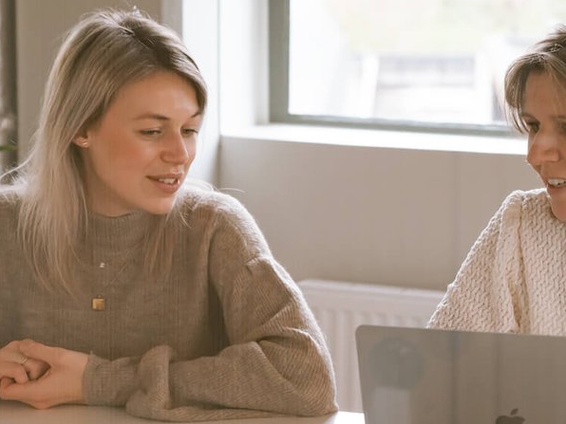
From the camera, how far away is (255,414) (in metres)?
1.54

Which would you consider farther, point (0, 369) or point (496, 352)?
point (0, 369)

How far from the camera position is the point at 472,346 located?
1.05 metres

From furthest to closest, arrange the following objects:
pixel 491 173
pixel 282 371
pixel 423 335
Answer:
pixel 491 173 → pixel 282 371 → pixel 423 335

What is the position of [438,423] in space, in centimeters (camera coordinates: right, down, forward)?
(12, 17, 118)

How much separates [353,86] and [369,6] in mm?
151

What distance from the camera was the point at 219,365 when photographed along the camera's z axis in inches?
61.1

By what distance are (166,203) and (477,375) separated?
2.13ft

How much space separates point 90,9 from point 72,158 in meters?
0.77

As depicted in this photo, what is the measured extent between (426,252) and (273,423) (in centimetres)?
103

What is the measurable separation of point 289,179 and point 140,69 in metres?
0.86

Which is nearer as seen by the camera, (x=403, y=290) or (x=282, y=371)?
(x=282, y=371)

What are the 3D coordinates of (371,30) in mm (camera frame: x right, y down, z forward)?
(157, -321, 2638)

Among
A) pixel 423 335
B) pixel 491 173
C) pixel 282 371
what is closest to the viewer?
pixel 423 335

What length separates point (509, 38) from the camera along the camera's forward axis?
100 inches

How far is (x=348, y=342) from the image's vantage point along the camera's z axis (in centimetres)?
246

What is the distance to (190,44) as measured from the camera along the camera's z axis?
2.50 m

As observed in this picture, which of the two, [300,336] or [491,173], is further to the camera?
[491,173]

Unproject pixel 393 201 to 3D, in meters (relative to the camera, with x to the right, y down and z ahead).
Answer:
(0.19, -0.02, 2.50)

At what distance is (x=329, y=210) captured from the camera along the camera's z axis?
8.34 ft

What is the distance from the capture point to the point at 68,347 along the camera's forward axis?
173 centimetres

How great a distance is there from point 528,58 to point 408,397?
52 centimetres

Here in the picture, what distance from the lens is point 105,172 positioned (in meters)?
1.73
